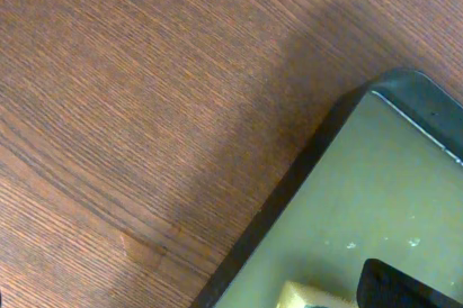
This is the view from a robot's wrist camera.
- The shallow pale liquid on the left side of the tool? Reply YES or NO.
- NO
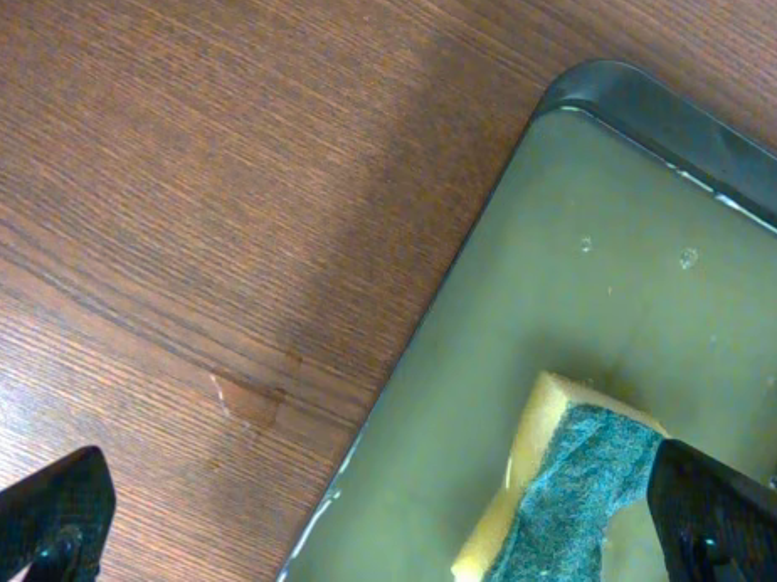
- The shallow pale liquid on the left side of the tool? Reply YES or NO.
- NO
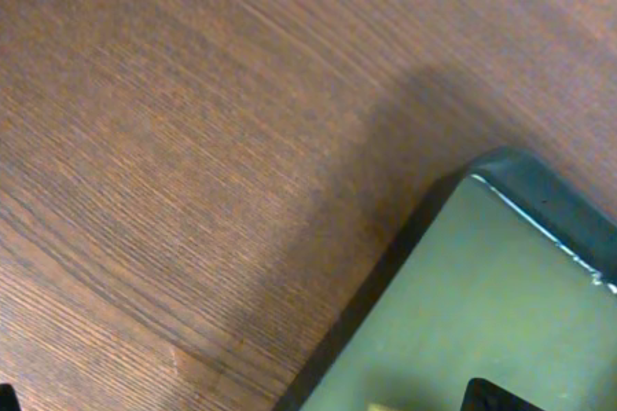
- The shallow pale liquid on the left side of the tool? Reply YES or NO.
- NO
